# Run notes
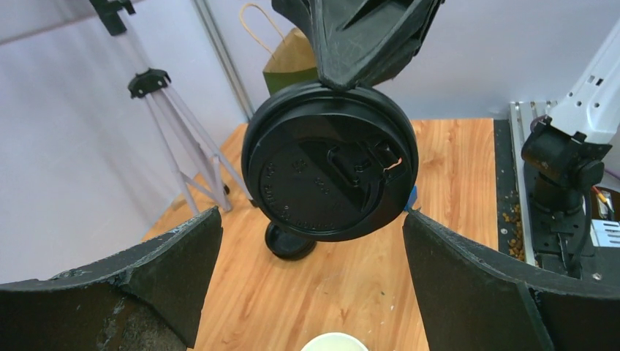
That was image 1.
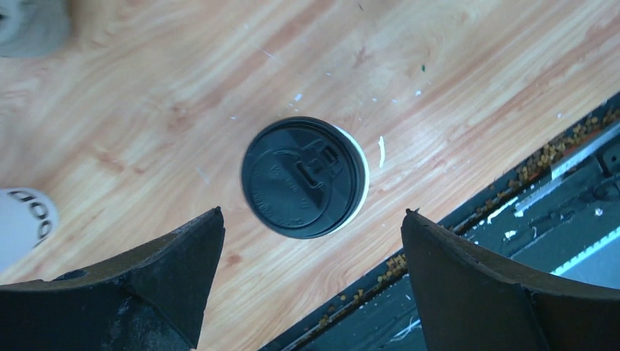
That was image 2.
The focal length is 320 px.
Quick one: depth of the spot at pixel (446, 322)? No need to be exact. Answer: 10 cm
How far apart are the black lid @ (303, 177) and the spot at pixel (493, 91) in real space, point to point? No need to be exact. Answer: 25 cm
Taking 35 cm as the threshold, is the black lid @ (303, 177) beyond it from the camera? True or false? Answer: false
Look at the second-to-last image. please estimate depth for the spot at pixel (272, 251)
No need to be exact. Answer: 58 cm
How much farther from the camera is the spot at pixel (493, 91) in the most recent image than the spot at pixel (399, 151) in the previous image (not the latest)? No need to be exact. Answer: 20 cm
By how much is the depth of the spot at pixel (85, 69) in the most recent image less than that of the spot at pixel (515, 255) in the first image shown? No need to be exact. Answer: 17 cm
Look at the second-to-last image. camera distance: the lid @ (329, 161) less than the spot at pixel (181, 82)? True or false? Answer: true
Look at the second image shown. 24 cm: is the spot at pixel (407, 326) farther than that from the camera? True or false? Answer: true
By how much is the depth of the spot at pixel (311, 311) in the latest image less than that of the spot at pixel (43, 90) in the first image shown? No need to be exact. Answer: 14 cm
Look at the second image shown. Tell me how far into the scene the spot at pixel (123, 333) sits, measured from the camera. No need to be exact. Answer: 7 cm
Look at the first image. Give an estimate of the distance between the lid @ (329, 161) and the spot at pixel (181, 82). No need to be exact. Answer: 77 cm
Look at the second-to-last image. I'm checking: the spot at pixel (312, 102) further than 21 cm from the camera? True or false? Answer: false
